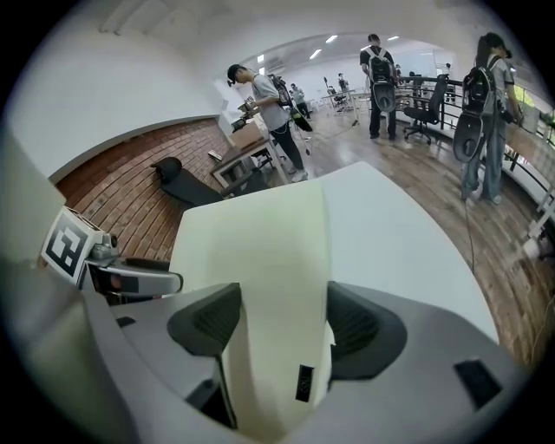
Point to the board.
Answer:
(259, 243)

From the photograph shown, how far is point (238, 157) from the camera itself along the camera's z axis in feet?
4.335

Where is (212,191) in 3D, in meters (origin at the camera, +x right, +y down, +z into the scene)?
(-0.639, -0.279, 1.130)

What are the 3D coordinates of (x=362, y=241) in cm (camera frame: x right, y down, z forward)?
(16.0, 4.0, 22.9)

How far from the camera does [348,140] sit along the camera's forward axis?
2.118 meters

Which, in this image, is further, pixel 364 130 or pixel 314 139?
pixel 314 139

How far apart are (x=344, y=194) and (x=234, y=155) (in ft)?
4.785

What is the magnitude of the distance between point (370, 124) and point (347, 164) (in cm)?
103.1

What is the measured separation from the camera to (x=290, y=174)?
202.8 cm

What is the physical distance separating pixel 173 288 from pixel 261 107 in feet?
5.789

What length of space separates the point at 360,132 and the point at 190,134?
2.984 meters

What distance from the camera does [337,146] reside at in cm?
213.6

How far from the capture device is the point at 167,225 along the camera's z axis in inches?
29.79

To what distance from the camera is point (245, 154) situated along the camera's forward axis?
4.303 feet

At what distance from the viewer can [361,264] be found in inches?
8.09

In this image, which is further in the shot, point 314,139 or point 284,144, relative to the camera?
point 314,139

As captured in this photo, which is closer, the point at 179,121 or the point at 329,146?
the point at 179,121

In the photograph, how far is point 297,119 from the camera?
1.355 metres
